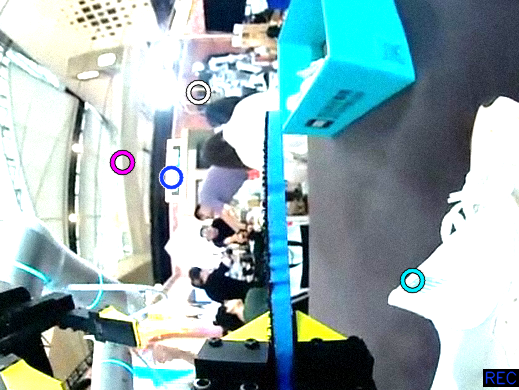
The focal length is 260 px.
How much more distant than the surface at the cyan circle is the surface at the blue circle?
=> 21.0 ft
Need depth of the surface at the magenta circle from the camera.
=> 20.3 ft
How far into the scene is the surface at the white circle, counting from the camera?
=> 19.8 ft
